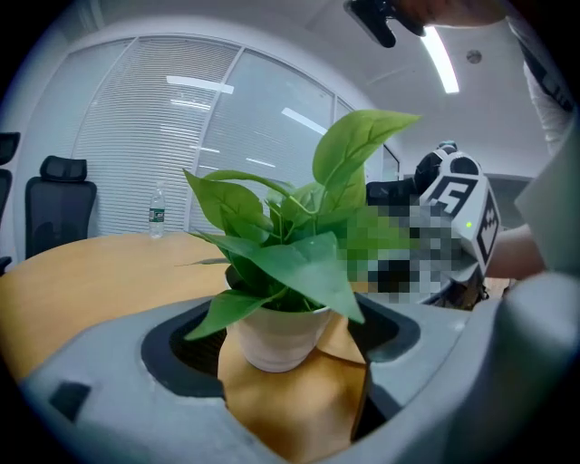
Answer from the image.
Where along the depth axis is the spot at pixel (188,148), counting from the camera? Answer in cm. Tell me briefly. Somewhere near 67.5 centimeters.
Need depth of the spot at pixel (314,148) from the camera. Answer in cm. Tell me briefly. The depth is 113.3 centimeters.
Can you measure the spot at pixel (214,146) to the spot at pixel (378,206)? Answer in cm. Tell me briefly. That's roughly 112.7 centimeters.
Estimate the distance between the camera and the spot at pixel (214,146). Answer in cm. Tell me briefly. Somewhere near 75.3 centimeters.
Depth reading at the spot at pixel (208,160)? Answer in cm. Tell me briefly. Estimated at 75.6 centimeters.
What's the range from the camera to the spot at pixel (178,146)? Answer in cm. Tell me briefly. About 63.9 centimeters.
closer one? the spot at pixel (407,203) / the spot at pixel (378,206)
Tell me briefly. It looks like the spot at pixel (407,203) is nearer.
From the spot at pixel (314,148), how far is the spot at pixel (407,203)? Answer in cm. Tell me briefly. Around 90.4 centimeters, point to point.
